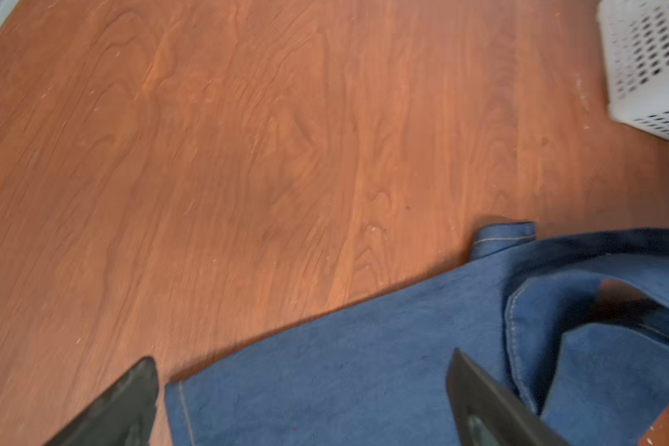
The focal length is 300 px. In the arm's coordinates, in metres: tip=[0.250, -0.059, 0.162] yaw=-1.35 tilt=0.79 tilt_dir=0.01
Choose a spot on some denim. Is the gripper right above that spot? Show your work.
Denim: at (339, 386)
Going straight down, the gripper lands at: (259, 327)
Gap right in the image ≈ 0.066 m
Gap up in the image ≈ -0.043 m
Image right, in the arm's axes = (cos(yaw), sin(yaw)) = (cos(-1.35), sin(-1.35)) = (0.219, -0.976)
Image up, in the arm's axes = (-sin(yaw), cos(yaw)) = (0.976, 0.219)
Move = gap right * image right + gap up * image up = 0.066 * (0.219, -0.976) + (-0.043) * (0.976, 0.219) = (-0.028, -0.074) m
New position = tip + move = (0.250, -0.059) + (-0.028, -0.074) = (0.222, -0.133) m
Distance to move = sqrt((-0.028)^2 + (-0.074)^2) = 0.079 m
Lined up (within 0.02 m)? 0.079 >= 0.02, so no
